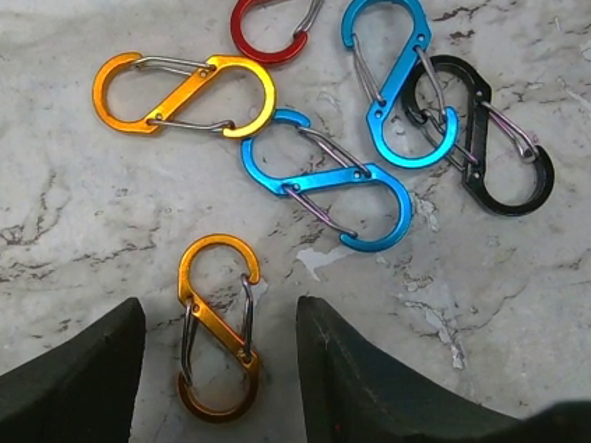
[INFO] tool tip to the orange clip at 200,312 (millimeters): 6
